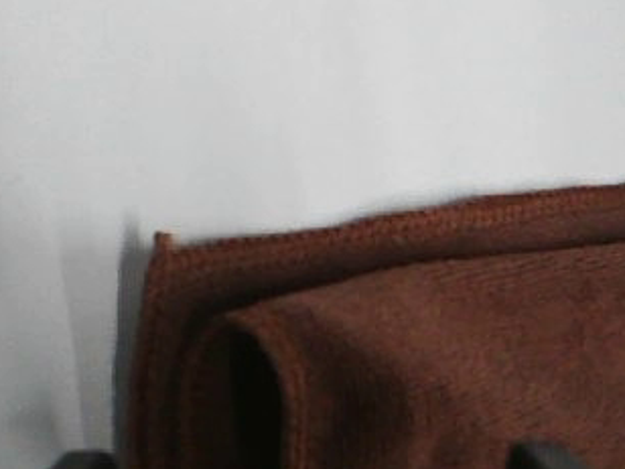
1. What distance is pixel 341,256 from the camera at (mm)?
About 177 mm.
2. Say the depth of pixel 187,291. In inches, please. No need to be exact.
About 6 in.
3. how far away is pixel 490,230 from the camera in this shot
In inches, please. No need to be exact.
About 8 in.
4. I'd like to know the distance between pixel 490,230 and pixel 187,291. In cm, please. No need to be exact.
About 7 cm.
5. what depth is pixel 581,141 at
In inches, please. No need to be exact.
About 9 in.
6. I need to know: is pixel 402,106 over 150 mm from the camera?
Yes.
